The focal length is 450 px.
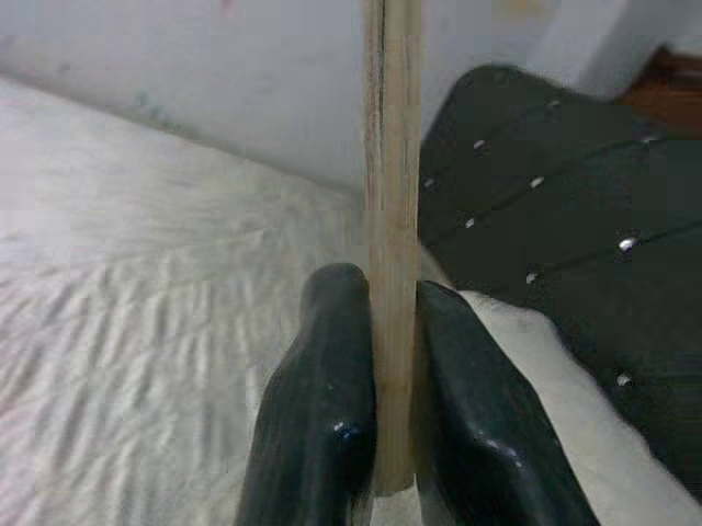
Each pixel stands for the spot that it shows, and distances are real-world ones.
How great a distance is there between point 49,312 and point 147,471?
10.27 inches

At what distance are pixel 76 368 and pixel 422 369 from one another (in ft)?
1.906

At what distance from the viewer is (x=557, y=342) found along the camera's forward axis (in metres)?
0.828

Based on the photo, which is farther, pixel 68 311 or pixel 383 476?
pixel 68 311

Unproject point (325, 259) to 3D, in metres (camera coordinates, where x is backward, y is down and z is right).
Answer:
(-1.033, -0.012, -0.074)

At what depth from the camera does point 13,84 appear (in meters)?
1.080

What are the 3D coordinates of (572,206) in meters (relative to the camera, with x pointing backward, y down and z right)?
(-0.931, -0.121, 0.448)

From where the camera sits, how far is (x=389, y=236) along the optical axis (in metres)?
0.072

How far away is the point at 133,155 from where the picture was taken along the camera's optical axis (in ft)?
3.425

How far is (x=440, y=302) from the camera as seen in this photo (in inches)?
3.09

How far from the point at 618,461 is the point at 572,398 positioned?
0.328 feet

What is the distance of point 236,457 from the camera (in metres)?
0.525

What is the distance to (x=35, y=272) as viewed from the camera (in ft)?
2.054

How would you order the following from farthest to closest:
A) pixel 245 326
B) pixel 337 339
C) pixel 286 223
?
pixel 286 223, pixel 245 326, pixel 337 339

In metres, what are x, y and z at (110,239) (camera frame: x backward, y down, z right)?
(-0.753, -0.043, -0.419)

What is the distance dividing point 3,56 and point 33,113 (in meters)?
0.242

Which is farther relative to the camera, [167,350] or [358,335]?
[167,350]

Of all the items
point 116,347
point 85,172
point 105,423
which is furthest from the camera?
point 85,172

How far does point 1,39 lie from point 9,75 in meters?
0.078

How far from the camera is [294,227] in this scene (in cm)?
110.0

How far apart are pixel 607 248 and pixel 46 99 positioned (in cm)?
132.3

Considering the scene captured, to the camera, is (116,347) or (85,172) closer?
(116,347)

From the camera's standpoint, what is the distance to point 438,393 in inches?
2.55
